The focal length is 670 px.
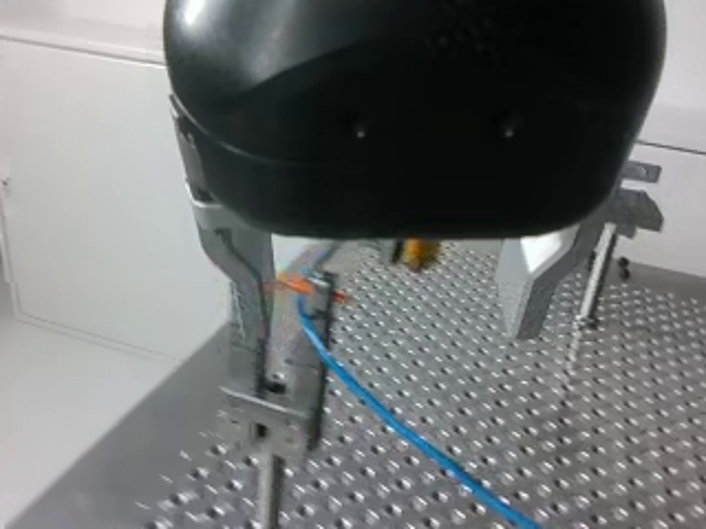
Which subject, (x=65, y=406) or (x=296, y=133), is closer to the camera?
(x=296, y=133)

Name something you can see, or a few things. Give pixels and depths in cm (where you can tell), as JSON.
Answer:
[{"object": "clip", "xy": [279, 386], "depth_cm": 21.6}, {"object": "white cabinet", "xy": [82, 199], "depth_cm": 151.1}, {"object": "blue cable", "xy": [382, 415]}]

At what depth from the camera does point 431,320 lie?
0.530 m

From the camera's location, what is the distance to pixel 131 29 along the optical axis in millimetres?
1489

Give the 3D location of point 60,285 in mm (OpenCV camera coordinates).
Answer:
(-721, 52, 1642)

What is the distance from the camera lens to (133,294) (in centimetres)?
158.2

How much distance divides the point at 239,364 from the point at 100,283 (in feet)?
4.921

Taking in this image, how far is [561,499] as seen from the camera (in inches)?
14.37

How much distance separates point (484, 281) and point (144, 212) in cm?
104.7

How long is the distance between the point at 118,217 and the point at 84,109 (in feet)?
0.791

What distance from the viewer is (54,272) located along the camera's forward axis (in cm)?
163.0

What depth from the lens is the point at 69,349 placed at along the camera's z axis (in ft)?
5.453

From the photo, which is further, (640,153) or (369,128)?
(640,153)

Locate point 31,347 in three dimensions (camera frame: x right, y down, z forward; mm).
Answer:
(-798, 206, 1651)

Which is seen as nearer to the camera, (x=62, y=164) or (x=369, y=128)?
(x=369, y=128)

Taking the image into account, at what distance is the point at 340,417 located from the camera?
1.332ft

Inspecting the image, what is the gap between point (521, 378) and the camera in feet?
1.539

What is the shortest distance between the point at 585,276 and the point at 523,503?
0.329 metres
